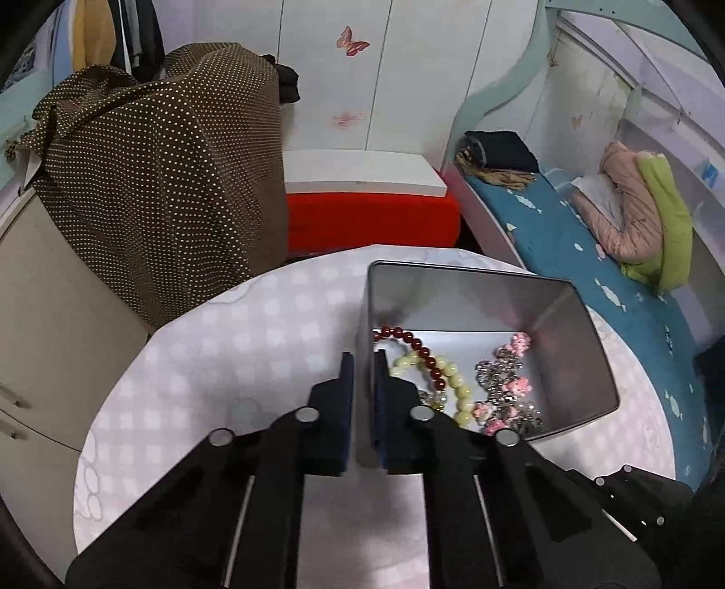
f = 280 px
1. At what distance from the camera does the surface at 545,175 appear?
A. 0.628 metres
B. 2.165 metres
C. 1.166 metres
C
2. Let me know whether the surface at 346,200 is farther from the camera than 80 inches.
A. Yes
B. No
B
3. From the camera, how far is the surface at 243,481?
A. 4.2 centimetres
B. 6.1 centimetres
B
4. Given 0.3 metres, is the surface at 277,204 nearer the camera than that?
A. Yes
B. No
B
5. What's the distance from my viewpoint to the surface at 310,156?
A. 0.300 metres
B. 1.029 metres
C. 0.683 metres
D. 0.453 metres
B
